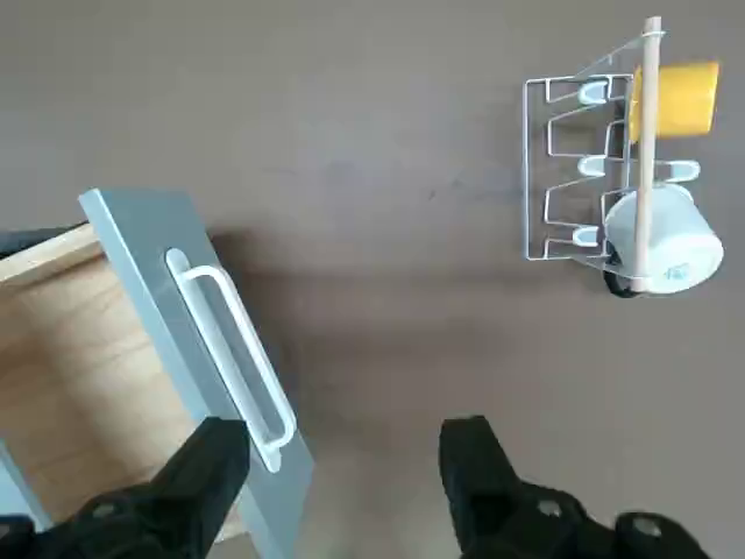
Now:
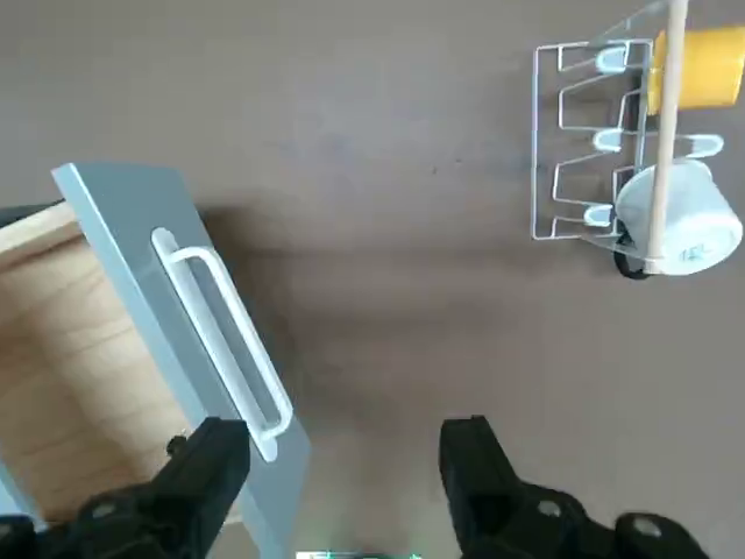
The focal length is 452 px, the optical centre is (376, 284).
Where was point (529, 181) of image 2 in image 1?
[521, 205]
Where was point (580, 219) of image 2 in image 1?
[570, 240]
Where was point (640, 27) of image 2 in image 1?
[622, 62]
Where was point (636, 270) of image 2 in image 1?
[624, 289]
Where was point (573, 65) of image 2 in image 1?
[559, 97]
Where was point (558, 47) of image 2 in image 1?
[545, 80]
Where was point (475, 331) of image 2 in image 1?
[473, 350]
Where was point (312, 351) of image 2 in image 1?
[314, 371]
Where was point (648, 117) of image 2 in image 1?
[632, 144]
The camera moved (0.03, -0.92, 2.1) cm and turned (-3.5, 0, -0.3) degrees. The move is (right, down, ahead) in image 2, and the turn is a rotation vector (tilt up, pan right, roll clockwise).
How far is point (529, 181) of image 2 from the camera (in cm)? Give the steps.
In image 1: (521, 205)
Lens distortion: small
Without the rotation = (521, 205) rotated by (3.5, 0, 0.3) degrees = (523, 177)
Shift in x = 523 − 529 = -6 px, too small to triangulate
Depth by eye ≈ 56.6 cm
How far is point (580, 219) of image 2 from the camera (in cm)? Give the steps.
In image 1: (570, 240)
Lens distortion: small
Without the rotation = (570, 240) rotated by (3.5, 0, 0.3) degrees = (572, 213)
Shift in x = 572 − 580 = -8 px, too small to triangulate
Depth by eye ≈ 57.4 cm
